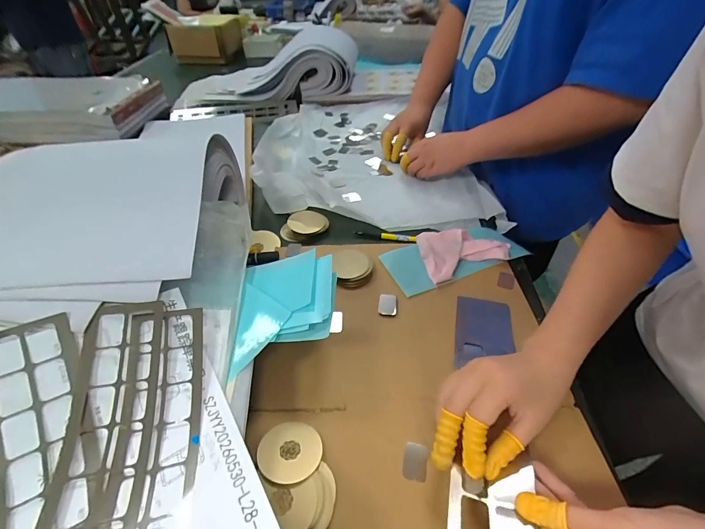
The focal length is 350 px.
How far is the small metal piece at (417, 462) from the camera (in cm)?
33.4
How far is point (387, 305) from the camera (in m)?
0.47
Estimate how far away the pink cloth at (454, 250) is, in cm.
53.2
